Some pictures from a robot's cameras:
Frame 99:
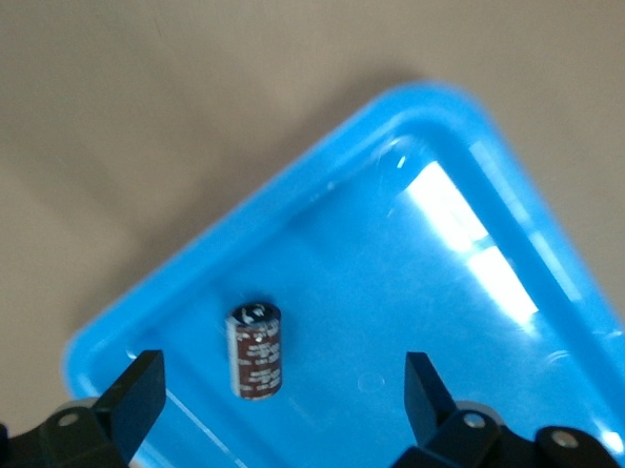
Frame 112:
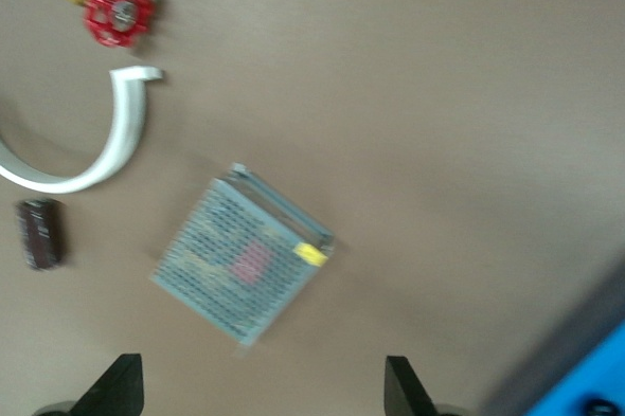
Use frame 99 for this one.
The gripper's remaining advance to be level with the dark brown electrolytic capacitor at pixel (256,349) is 5 cm.
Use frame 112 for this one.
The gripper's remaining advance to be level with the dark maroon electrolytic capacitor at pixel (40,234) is 21 cm.
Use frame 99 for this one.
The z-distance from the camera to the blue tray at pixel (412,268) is 22 cm.
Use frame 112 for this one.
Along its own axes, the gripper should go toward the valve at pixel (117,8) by 11 cm to the left and 20 cm up.
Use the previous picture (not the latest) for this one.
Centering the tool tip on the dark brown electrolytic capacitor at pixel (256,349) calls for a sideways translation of 2 cm to the left.
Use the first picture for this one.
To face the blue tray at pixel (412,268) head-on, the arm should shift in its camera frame up.
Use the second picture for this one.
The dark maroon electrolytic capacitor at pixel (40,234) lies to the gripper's left.
